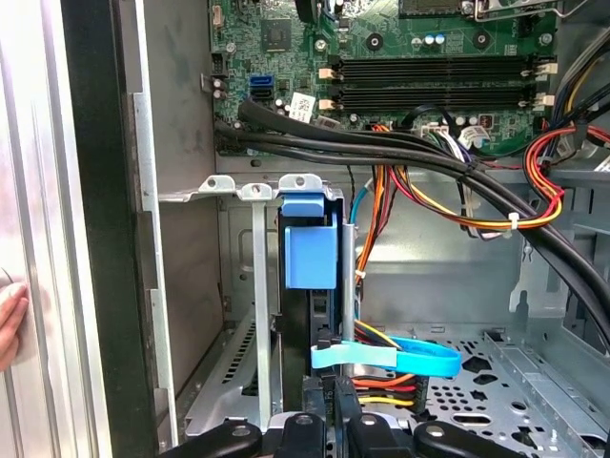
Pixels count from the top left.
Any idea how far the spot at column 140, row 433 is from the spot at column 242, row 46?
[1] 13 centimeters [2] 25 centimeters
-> [2]
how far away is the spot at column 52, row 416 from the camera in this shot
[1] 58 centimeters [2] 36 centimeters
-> [2]
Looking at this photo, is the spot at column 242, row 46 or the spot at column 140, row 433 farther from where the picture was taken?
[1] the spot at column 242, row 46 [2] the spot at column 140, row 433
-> [1]
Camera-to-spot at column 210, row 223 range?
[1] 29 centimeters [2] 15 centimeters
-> [1]
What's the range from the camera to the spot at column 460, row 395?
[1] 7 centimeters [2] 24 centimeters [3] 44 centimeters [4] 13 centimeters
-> [2]
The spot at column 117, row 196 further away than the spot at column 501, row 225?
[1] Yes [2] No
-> [2]
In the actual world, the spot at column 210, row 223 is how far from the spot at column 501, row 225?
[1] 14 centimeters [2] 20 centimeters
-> [2]
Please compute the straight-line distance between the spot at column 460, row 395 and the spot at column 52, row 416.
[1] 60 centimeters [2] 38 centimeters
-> [2]
